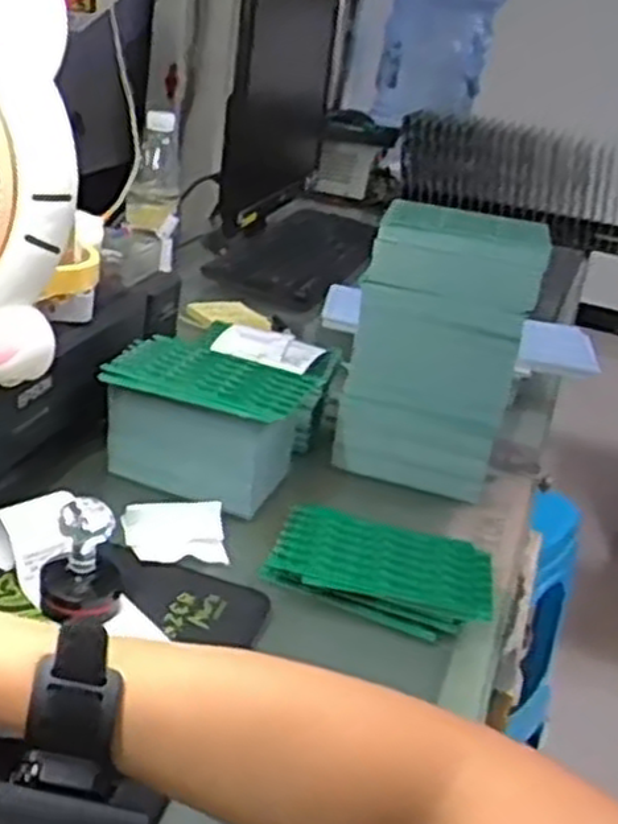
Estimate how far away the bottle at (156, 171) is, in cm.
111.6
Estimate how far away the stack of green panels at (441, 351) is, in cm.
78.9
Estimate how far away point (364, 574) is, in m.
0.662
